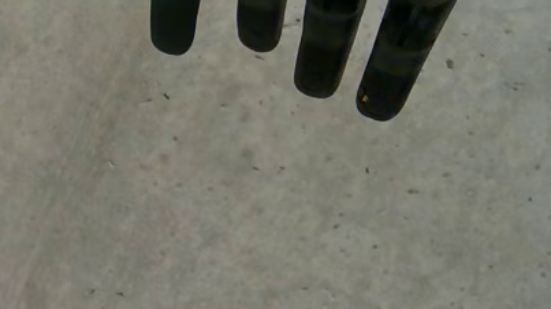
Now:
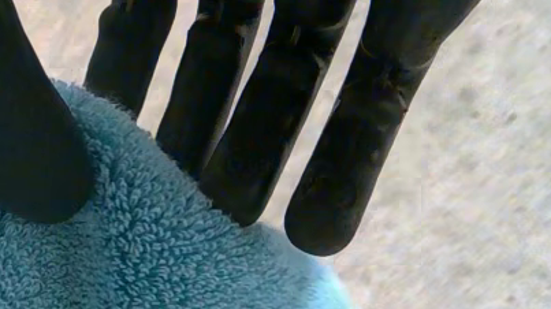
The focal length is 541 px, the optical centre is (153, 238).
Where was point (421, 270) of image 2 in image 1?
[240, 299]
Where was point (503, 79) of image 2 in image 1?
[270, 139]
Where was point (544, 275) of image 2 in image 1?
[328, 287]
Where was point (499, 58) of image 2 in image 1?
[264, 122]
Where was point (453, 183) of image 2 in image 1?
[250, 226]
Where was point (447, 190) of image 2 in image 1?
[247, 232]
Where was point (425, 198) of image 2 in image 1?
[232, 241]
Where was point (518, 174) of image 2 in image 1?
[295, 211]
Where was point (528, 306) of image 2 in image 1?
out of view
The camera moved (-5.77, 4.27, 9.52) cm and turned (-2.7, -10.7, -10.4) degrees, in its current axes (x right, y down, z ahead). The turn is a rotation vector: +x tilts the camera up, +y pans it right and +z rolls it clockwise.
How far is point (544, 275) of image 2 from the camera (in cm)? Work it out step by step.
In image 1: (328, 287)
Lens distortion: too large to triangulate
Estimated depth ≈ 51.6 cm
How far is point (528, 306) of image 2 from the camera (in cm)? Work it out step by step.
In image 1: out of view, so can't triangulate
Estimated depth ≈ 52.2 cm
